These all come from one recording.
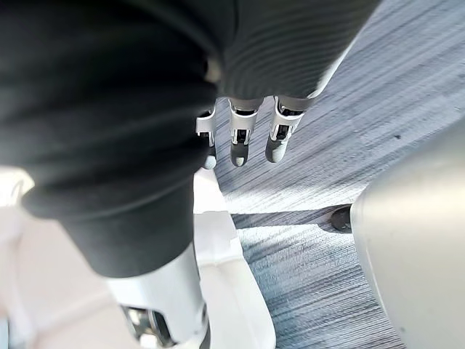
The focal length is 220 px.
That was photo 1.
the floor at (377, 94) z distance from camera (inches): 20.2
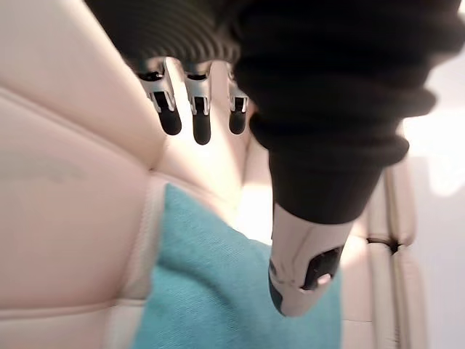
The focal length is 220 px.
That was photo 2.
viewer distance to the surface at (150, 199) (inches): 12.7
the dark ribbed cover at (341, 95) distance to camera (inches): 2.0
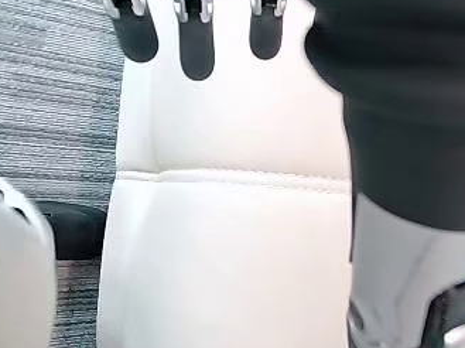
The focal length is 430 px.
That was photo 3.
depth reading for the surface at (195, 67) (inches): 7.5
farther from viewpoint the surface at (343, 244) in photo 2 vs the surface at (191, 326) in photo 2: surface at (191, 326) in photo 2
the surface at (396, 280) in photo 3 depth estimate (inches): 2.7
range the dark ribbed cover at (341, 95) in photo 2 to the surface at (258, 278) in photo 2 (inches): 11.2
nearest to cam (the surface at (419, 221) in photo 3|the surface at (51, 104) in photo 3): surface at (419, 221) in photo 3
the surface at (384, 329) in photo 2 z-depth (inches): 19.6
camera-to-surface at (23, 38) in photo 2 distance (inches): 7.5
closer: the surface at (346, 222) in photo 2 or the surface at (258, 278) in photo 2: surface at (346, 222) in photo 2
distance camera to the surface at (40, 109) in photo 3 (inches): 22.8
